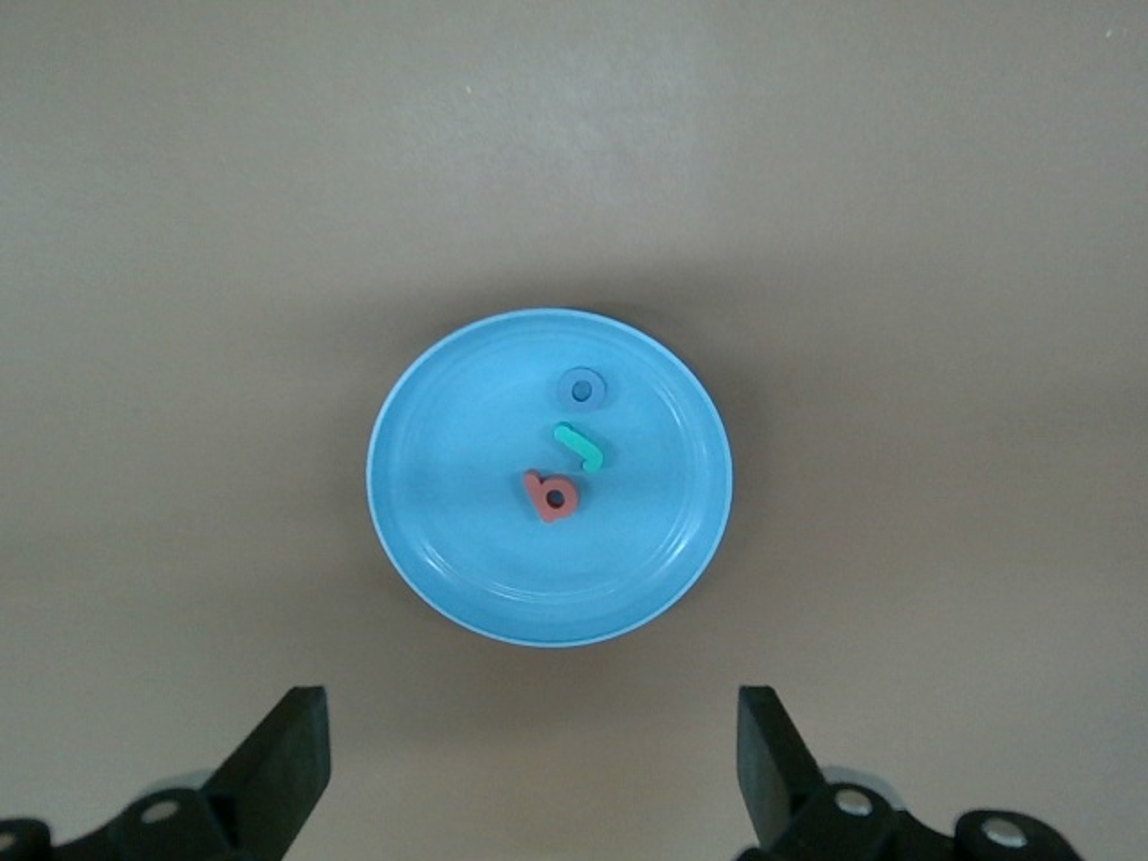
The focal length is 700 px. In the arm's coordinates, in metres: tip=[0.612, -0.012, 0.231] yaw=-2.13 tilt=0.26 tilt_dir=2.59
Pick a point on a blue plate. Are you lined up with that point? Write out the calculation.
Blue plate: at (469, 422)
Going straight down, the gripper lands at: (558, 406)
Error right in the picture ≈ -0.050 m
Error up in the picture ≈ -0.007 m
Picture right, in the arm's axes = (cos(yaw), sin(yaw)) = (cos(-2.13), sin(-2.13)) = (-0.531, -0.848)
Picture up, in the arm's axes = (-sin(yaw), cos(yaw)) = (0.848, -0.531)
Move = error right · picture right + error up · picture up = -0.050 · (-0.531, -0.848) + (-0.007) · (0.848, -0.531) = (0.021, 0.046) m
Goal = tip + move = (0.612, -0.012) + (0.021, 0.046) = (0.633, 0.034) m
Distance to move = √(0.021² + 0.046²) = 0.051 m
Lined up (within 0.02 m)? 0.051 ≥ 0.02, so no
